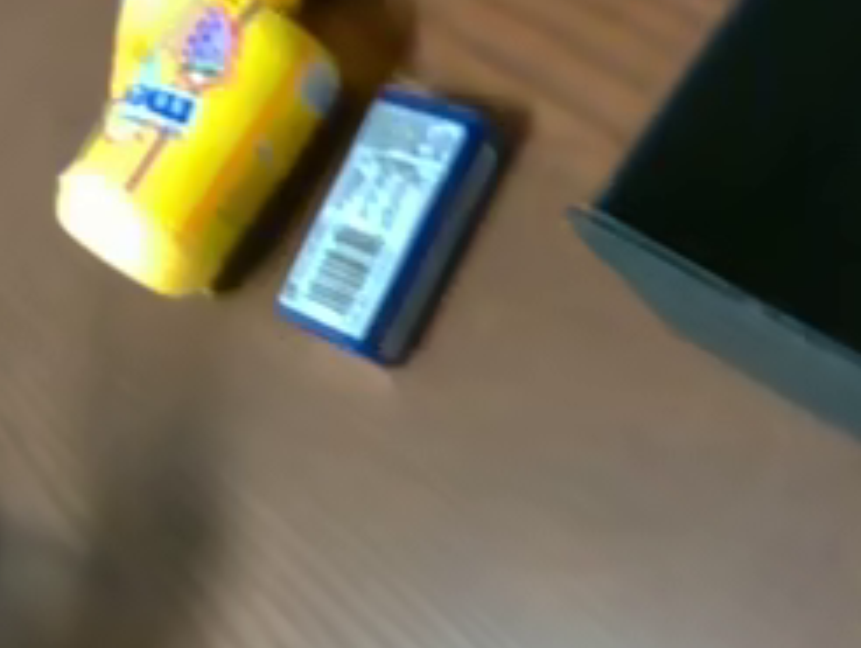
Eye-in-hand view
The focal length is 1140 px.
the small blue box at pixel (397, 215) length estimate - 7.6 centimetres.
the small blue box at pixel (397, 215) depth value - 32.7 centimetres.
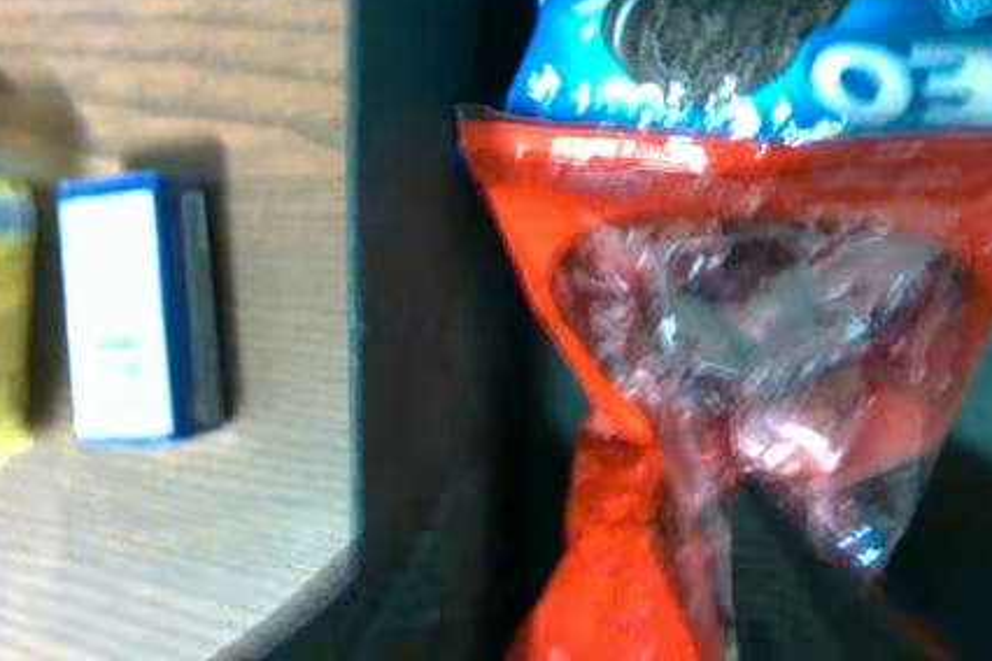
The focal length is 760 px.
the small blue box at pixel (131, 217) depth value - 21.1 centimetres.
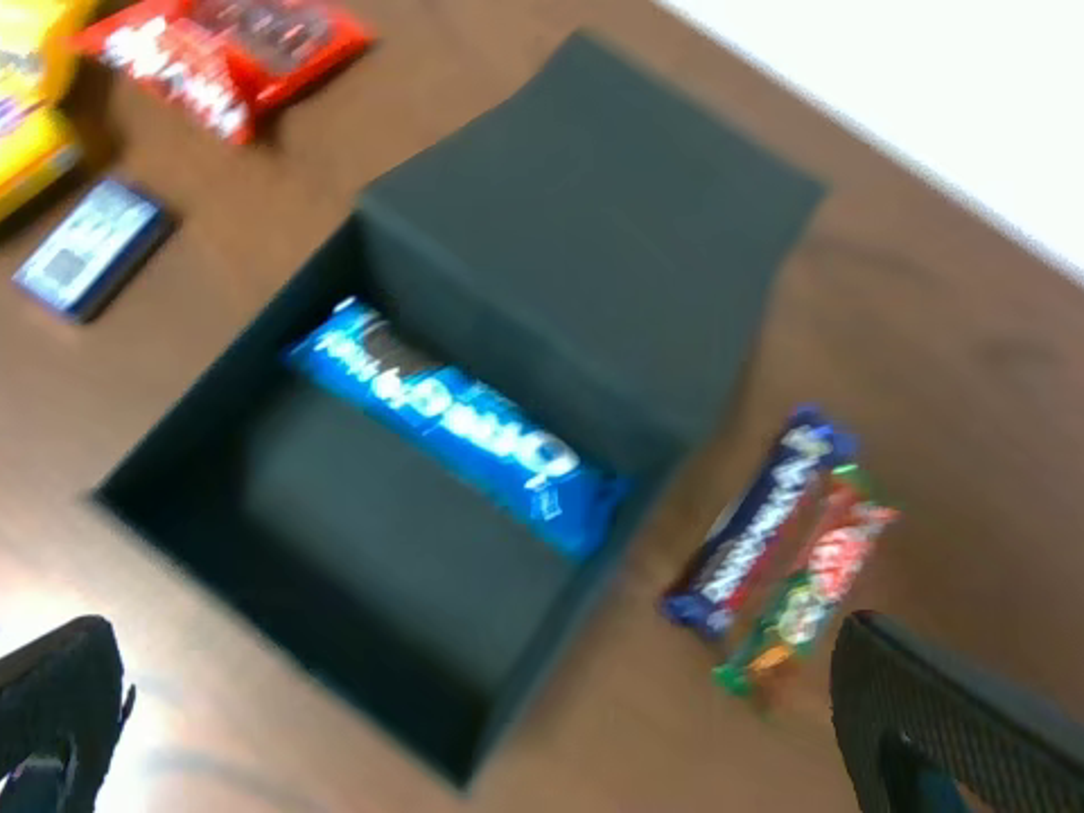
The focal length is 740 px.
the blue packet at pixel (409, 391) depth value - 36.5 centimetres.
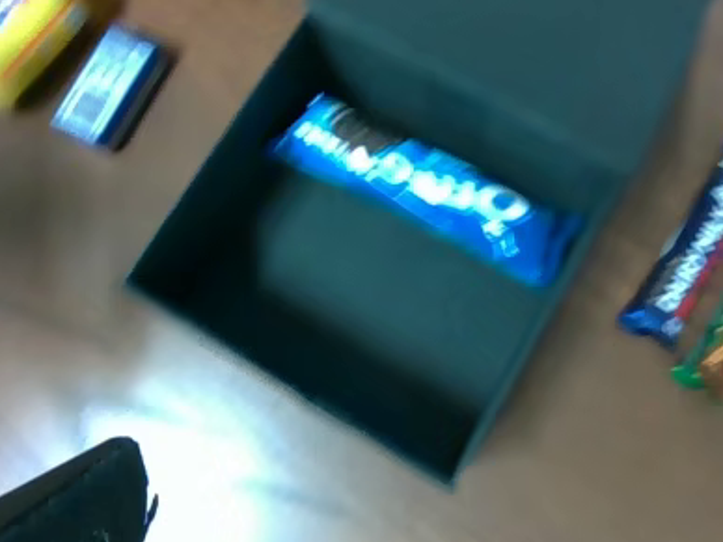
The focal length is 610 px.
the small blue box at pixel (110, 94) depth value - 38.9 centimetres.
